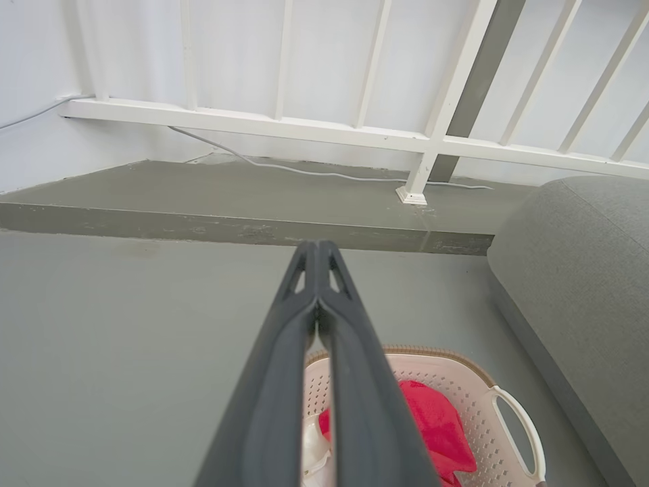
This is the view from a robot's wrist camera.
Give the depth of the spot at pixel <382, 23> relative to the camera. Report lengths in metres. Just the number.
0.639
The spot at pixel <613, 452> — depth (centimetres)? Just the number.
44.9
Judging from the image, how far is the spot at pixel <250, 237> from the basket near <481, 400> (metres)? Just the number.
0.541
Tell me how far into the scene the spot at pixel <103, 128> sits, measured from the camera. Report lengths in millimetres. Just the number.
735
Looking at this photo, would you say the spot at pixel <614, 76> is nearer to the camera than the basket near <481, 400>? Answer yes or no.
No
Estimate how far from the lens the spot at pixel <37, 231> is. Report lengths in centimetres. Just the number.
68.0
